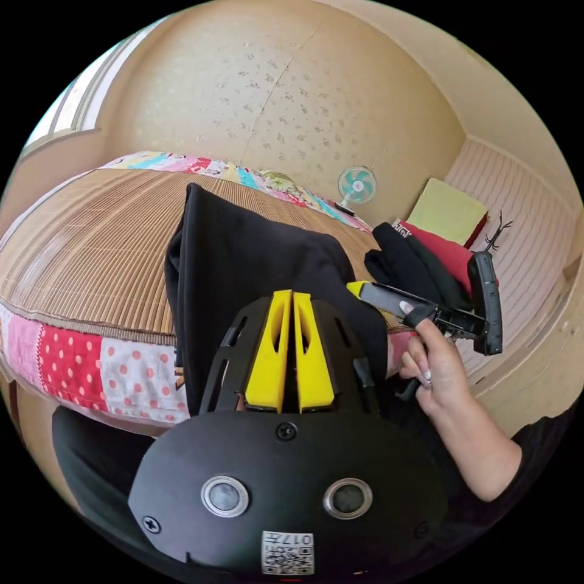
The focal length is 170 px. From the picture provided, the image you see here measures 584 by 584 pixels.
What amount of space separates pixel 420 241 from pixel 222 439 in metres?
0.830

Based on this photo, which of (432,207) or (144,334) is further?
(432,207)

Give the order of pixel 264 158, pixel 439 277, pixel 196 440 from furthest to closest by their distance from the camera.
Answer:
pixel 264 158, pixel 439 277, pixel 196 440

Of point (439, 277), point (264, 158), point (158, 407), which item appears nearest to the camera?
point (158, 407)

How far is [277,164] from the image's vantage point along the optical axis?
1537mm

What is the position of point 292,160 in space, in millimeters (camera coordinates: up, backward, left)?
(1510, -1528, 16)

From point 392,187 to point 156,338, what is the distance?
9.440 ft

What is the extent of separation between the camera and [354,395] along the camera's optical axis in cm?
6.2

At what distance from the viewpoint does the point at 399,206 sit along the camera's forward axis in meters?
2.181

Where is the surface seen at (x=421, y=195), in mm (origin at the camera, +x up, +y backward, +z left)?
(1657, -2021, -2055)

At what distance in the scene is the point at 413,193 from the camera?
80.10 inches

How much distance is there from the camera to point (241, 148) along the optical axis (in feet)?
4.337

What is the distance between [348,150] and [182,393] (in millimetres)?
2411

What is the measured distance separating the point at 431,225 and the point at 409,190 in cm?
64.1

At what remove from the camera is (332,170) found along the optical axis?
5.509 feet

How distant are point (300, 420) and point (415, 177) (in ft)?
10.420

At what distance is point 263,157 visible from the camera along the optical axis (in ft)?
4.744

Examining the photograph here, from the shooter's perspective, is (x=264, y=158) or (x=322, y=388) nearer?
(x=322, y=388)

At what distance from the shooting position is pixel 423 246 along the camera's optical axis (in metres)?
0.575

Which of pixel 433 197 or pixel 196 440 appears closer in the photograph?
pixel 196 440

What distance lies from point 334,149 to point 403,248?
173.4 cm

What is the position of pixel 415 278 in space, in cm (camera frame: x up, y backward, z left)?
(7.7, -57.7, -47.7)

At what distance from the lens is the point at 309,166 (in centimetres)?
161.7
